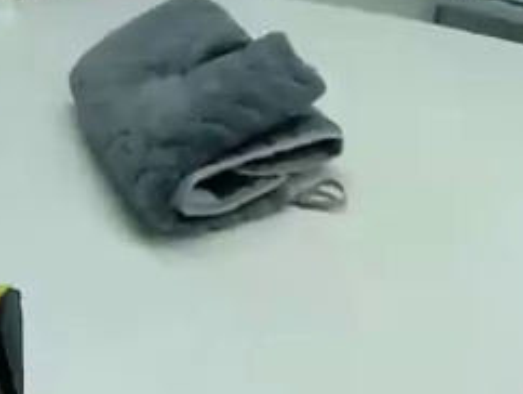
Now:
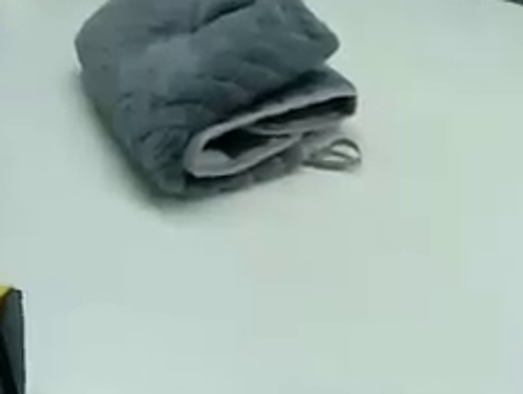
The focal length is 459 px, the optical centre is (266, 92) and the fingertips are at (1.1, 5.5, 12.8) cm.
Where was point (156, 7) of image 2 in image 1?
[149, 46]
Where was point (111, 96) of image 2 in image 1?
[105, 133]
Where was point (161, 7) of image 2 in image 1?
[153, 46]
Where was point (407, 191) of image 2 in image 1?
[391, 230]
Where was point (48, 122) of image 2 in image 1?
[41, 155]
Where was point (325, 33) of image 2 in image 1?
[312, 78]
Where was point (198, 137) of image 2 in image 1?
[188, 178]
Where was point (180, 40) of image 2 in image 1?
[172, 80]
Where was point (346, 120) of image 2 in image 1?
[333, 160]
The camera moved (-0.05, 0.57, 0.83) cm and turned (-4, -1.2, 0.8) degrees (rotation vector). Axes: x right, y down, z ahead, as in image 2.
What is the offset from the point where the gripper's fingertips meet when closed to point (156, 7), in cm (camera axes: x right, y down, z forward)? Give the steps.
Match in image 1: (149, 46)
Lens distortion: small
Without the rotation = (149, 46) rotated by (4, 1.2, -0.8) degrees = (157, 15)
Shift in y = 15 − 7 = 8 px, too small to triangulate
Depth by eye ≈ 29.8 cm
Right of the camera ≈ -7.4 cm
Down from the camera ≈ -5.7 cm
From the fingertips = (right, down, depth) − fingertips = (-7.4, -5.7, 29.8) − (1.1, 5.5, 12.8) = (-8.5, -11.2, 17.0) cm
If I closed now, would that point be between the fingertips? no
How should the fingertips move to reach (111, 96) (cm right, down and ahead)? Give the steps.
Match in image 1: (105, 133)
Lens distortion: small
Without the rotation = (105, 133) rotated by (4, 1.2, -0.8) degrees = (117, 103)
Shift in y = 103 − 96 = 7 px, too small to triangulate
Depth by eye ≈ 26.2 cm
Right of the camera ≈ -9.2 cm
Down from the camera ≈ 0.2 cm
From the fingertips = (right, down, depth) − fingertips = (-9.2, 0.2, 26.2) − (1.1, 5.5, 12.8) = (-10.3, -5.3, 13.4) cm
If I closed now, would that point be between the fingertips? no
